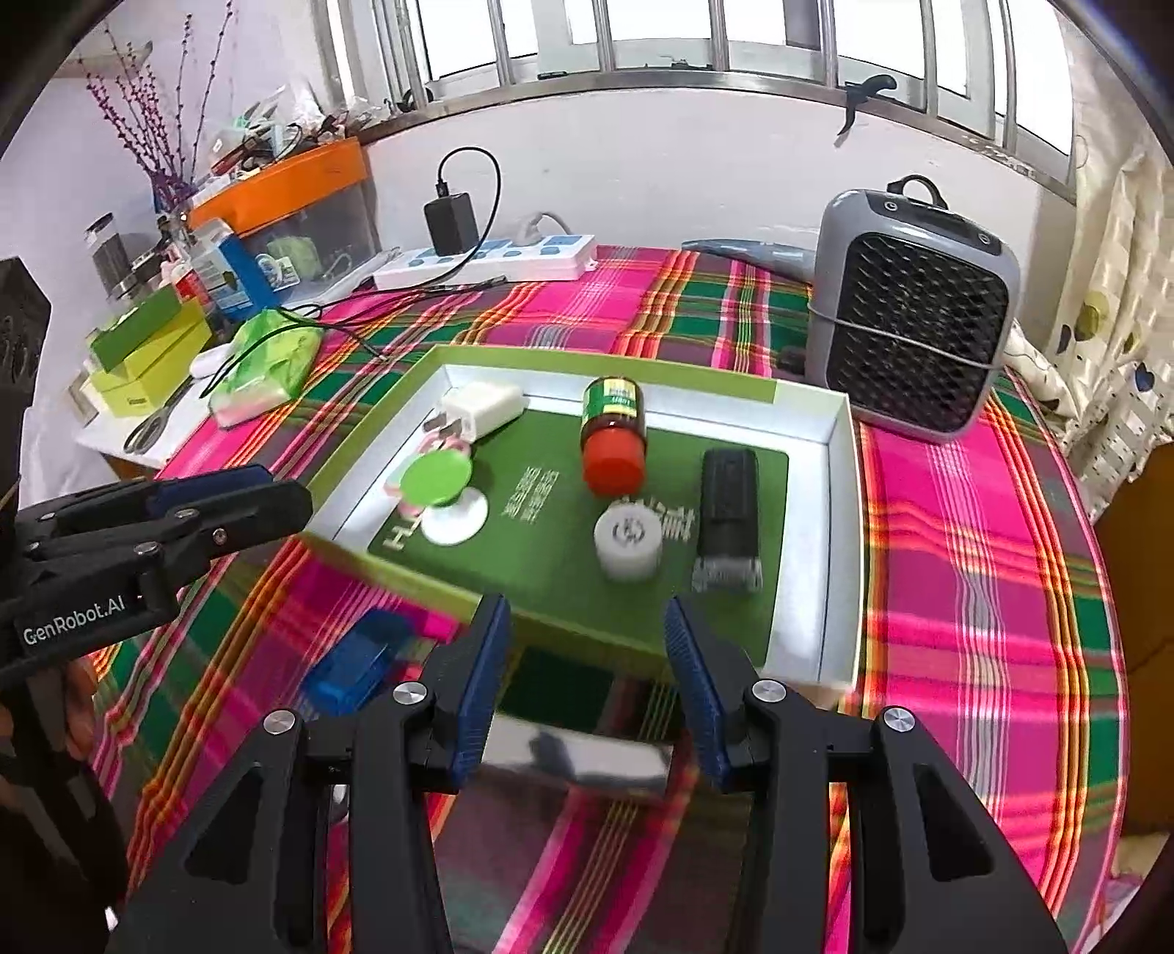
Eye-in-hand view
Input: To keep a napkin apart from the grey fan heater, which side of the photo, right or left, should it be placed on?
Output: Left
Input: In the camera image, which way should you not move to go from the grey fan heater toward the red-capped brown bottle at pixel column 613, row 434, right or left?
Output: Right
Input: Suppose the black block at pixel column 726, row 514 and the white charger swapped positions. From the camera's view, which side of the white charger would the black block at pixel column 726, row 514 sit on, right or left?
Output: Left
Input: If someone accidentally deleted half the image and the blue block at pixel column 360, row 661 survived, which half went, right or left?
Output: Right
